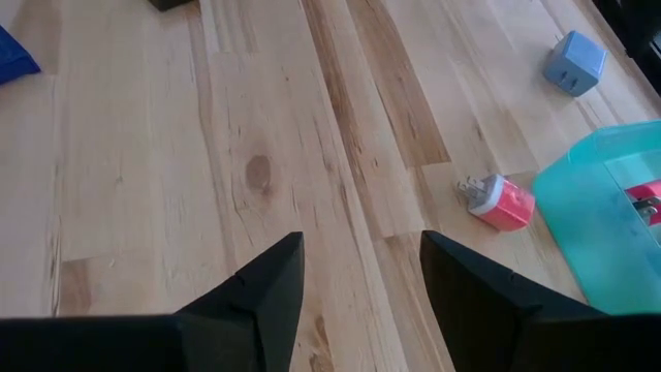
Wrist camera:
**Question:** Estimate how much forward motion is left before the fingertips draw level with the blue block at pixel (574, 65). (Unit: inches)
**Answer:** Approximately 10.0 inches

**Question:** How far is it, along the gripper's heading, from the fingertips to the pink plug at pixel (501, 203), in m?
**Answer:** Approximately 0.118 meters

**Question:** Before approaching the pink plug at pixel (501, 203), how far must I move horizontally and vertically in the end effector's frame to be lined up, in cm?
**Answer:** Right by 10.4 centimeters, then down by 3.7 centimeters

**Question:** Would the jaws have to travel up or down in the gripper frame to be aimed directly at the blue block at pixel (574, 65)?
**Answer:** Up

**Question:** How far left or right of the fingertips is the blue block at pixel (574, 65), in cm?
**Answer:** Right by 22.4 centimeters

